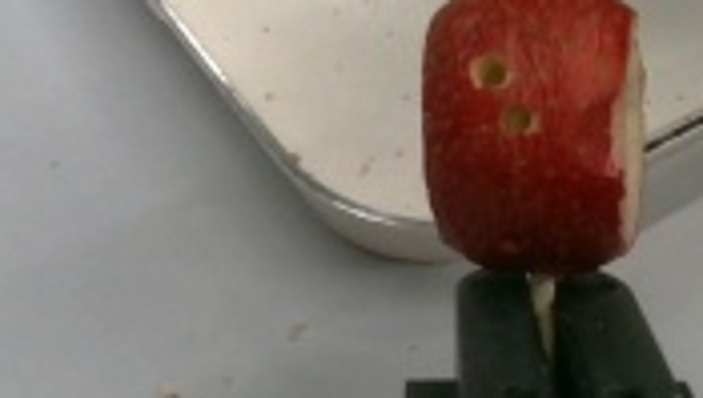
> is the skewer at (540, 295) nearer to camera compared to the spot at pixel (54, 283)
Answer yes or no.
yes
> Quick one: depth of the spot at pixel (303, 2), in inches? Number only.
7.8
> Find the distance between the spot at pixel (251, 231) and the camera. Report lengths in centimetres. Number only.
15.9
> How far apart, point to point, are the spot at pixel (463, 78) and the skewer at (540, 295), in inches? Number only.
0.9
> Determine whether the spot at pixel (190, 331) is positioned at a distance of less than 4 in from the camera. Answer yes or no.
no
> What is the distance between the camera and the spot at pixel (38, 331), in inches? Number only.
5.7
